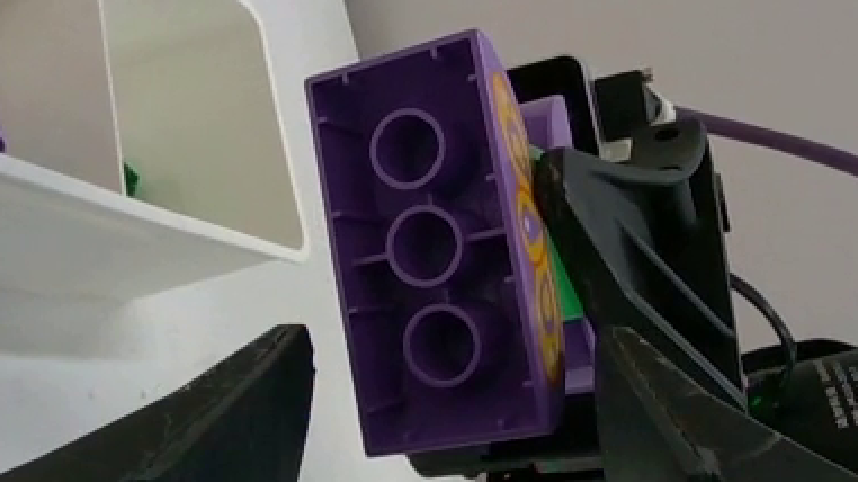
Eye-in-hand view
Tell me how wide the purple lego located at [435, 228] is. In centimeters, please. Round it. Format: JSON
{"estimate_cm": 3}

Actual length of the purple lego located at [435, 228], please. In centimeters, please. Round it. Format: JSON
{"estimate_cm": 6}

